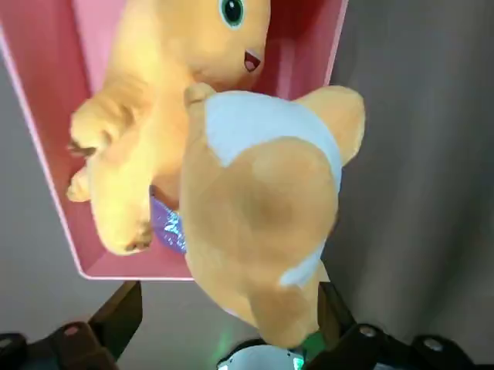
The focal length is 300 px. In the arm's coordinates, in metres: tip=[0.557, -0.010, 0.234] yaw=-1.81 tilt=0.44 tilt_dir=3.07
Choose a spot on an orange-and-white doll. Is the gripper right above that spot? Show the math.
Orange-and-white doll: at (262, 200)
Going straight down, the gripper lands at: (231, 255)
Offset right in the picture ≈ 0.017 m
Offset up in the picture ≈ 0.044 m
Picture right, in the arm's axes = (cos(yaw), sin(yaw)) = (cos(-1.81), sin(-1.81)) = (-0.237, -0.972)
Picture up, in the arm's axes = (-sin(yaw), cos(yaw)) = (0.972, -0.237)
Move = offset right * picture right + offset up * picture up = 0.017 * (-0.237, -0.972) + 0.044 * (0.972, -0.237) = (0.039, -0.027) m
Goal = tip + move = (0.557, -0.010) + (0.039, -0.027) = (0.596, -0.037) m
Distance to move = sqrt(0.039^2 + (-0.027)^2) = 0.047 m
Lined up (within 0.02 m)? 0.047 >= 0.02, so no
